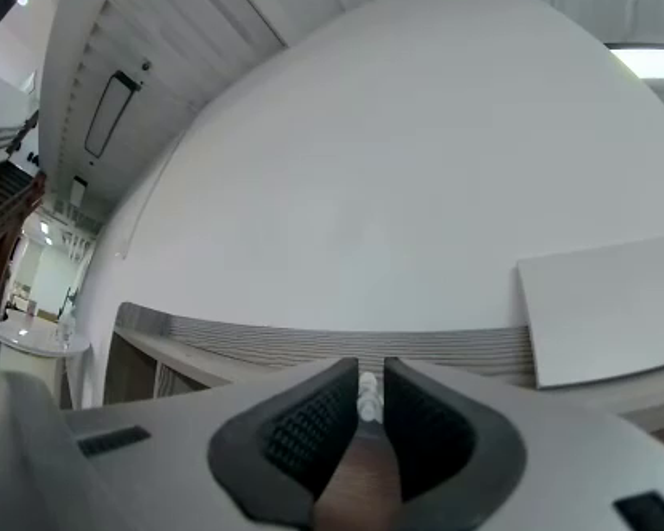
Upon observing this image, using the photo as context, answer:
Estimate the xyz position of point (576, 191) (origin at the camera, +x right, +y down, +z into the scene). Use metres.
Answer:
(0.255, -0.075, 0.170)

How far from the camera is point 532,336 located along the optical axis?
0.503 ft

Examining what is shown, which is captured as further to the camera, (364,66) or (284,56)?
(284,56)

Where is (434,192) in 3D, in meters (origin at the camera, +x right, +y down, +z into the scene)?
(0.125, -0.089, 0.270)

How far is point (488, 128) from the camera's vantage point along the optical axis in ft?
0.832

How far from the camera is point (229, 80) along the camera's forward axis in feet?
4.673

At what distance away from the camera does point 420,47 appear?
1.355ft

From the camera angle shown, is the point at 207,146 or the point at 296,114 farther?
the point at 207,146

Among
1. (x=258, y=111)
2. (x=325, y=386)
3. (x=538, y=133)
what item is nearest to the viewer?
(x=325, y=386)

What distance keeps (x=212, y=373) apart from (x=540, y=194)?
364 millimetres

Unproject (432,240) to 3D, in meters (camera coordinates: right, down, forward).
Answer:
(0.112, -0.027, 0.252)

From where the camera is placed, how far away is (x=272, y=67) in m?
0.993

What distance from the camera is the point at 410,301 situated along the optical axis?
24.4 centimetres

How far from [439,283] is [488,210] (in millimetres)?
100

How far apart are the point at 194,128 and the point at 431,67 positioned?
160.8 centimetres

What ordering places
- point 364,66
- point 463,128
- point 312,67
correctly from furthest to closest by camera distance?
point 312,67 → point 364,66 → point 463,128

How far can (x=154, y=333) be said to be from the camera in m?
0.481

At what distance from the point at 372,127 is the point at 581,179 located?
13.13 inches

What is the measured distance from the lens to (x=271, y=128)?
2.048ft

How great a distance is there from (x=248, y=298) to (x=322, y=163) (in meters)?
0.266

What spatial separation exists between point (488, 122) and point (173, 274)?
78.2 cm

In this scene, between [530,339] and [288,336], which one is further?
[288,336]

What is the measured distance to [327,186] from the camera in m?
0.386
